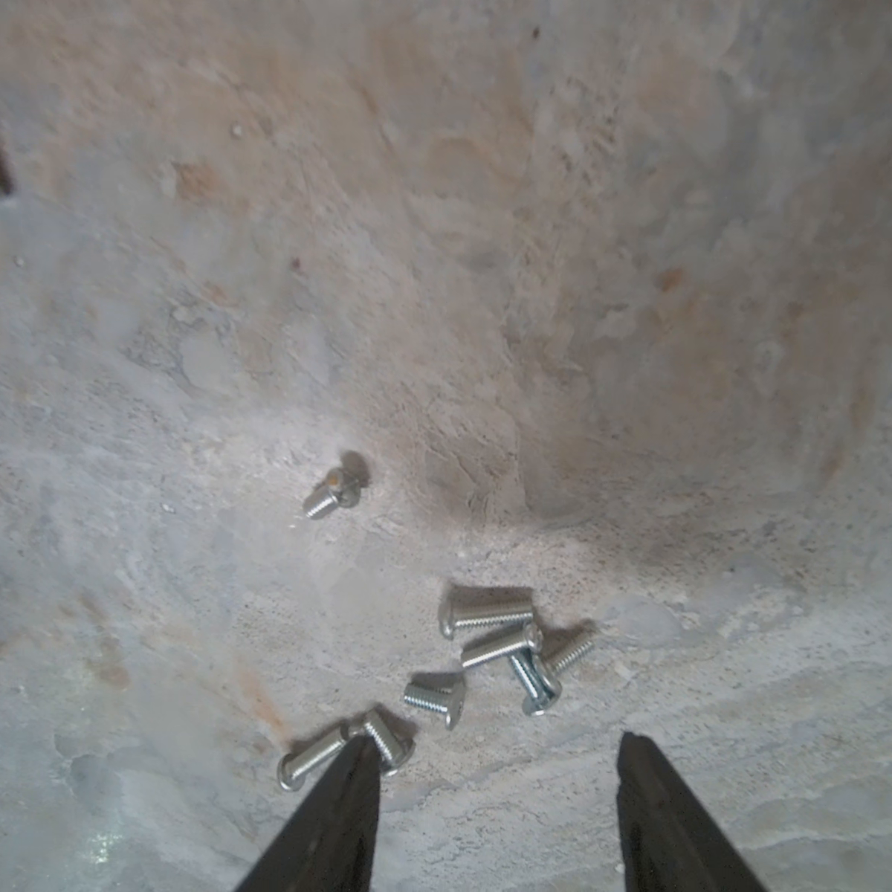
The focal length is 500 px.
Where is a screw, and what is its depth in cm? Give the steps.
Pixel: (298, 763)
Endpoints: (280, 784), (343, 722)
Apparent size = √((343 - 280)² + (784 - 722)²) = 88 px
Actual size ≈ 2.5 cm
Distance = focal length · actual size / apparent size = 500 · 2.5 / 88 = 14.2 cm
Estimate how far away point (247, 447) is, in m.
0.117
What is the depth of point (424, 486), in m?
0.119
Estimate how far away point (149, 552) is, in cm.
12.8
